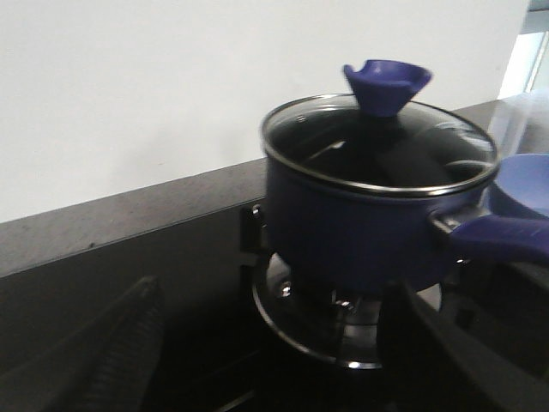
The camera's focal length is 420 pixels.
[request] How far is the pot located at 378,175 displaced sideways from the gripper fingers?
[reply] 0.064 meters right
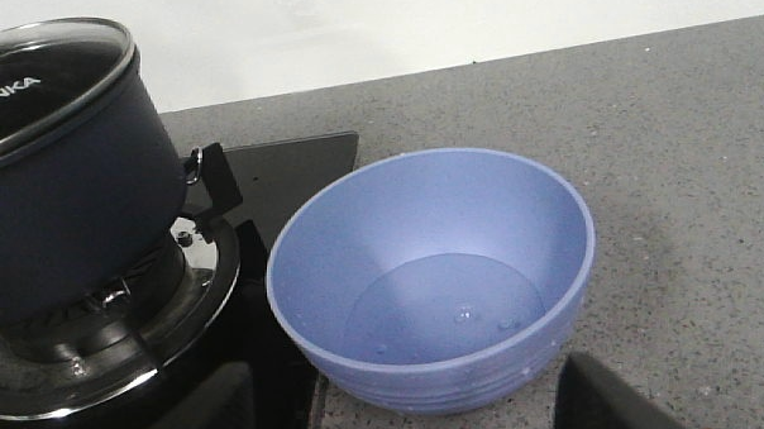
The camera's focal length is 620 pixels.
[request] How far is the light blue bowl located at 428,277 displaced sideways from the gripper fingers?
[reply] 0.013 meters right
